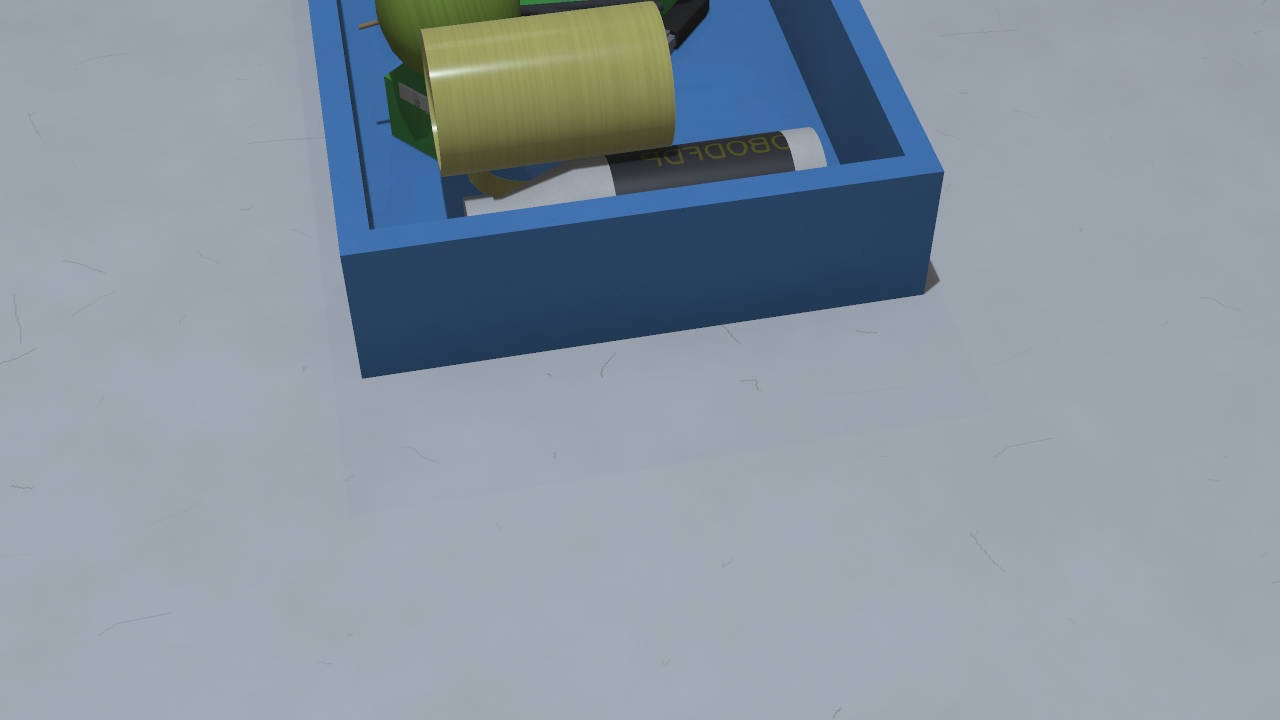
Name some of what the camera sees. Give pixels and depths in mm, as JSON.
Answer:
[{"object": "plug", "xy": [683, 20], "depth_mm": 915}]

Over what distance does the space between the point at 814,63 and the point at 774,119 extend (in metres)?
0.035

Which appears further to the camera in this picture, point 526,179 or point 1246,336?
point 526,179

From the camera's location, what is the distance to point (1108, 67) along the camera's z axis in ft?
2.989

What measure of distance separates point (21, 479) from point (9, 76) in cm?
28.3

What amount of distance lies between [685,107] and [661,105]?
132 mm

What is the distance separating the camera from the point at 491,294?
738 millimetres

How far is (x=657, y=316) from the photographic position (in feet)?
2.525

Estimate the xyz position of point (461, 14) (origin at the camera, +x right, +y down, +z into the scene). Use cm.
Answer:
(-8.2, -15.8, 78.6)

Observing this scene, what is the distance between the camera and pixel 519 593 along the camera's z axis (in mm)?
681

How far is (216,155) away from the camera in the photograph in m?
0.864

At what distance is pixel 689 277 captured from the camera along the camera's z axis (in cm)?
75.6

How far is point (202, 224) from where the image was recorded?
0.829m

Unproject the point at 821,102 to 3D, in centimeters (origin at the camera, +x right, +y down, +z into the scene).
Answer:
(9.2, -13.1, 87.1)

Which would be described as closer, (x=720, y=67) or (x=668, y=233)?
(x=668, y=233)

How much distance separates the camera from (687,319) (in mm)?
775

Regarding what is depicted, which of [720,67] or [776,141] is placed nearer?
[776,141]

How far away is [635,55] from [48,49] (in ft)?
1.193
